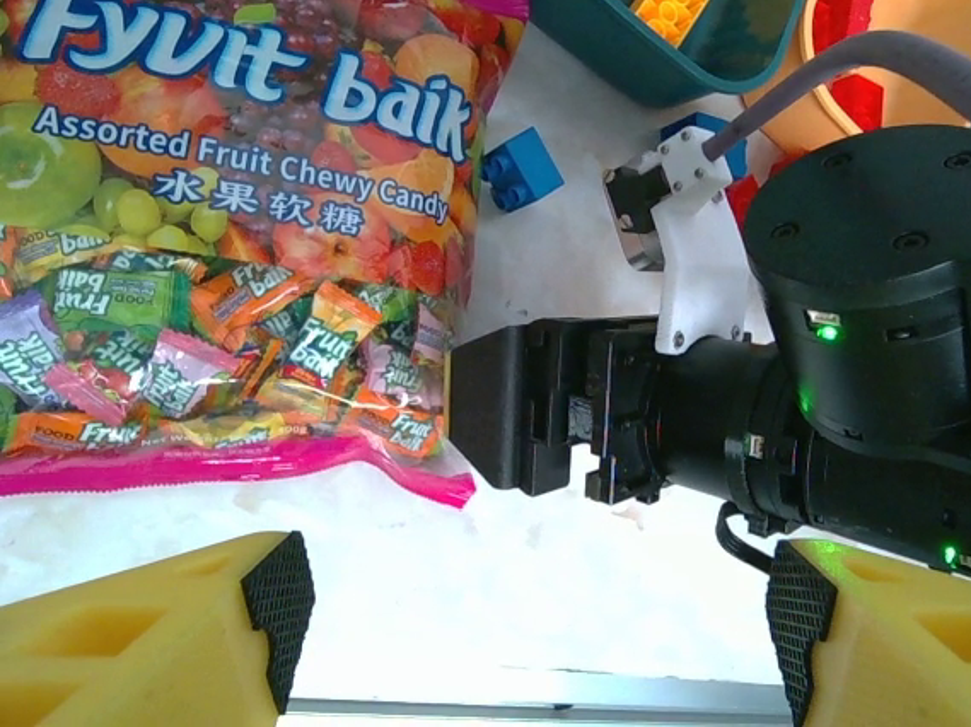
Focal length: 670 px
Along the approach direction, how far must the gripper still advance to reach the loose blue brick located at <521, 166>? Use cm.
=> ~24.9 cm
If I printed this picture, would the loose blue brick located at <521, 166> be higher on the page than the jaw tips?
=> yes
